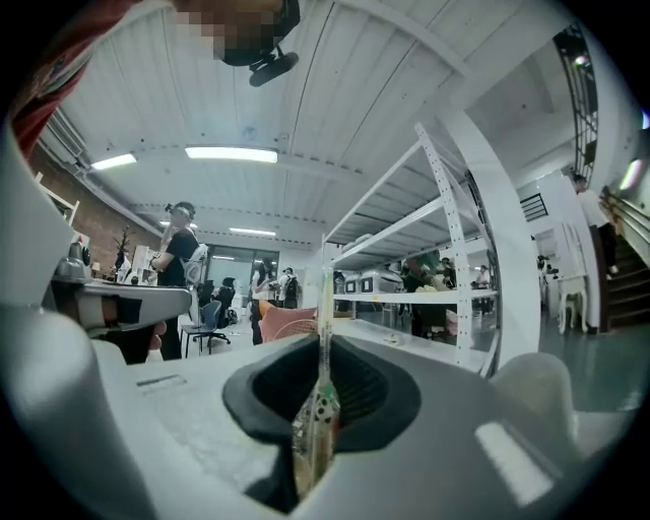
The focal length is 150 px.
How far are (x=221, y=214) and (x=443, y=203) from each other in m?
4.282

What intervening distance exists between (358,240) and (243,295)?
4.647 meters

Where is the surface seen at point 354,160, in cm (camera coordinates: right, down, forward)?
(42.1, -142.9, 196.4)

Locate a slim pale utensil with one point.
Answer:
(325, 335)

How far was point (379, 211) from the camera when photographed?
1440 mm

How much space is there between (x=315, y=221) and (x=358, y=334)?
3.182 metres

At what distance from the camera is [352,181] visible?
7.053 ft

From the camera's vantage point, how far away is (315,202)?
3091 millimetres

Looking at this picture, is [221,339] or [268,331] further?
[221,339]

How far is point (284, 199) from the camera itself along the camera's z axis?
118.00 inches

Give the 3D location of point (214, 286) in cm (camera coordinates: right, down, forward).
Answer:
(-358.9, 89.0, 424.4)

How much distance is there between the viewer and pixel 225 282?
2404mm

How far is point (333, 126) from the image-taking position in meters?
1.438

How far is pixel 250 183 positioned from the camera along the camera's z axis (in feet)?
7.996

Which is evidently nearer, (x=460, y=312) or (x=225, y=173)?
(x=460, y=312)

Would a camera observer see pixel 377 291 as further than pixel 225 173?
No

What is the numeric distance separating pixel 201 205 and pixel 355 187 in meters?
3.579

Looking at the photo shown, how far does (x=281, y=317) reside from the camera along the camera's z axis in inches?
61.44
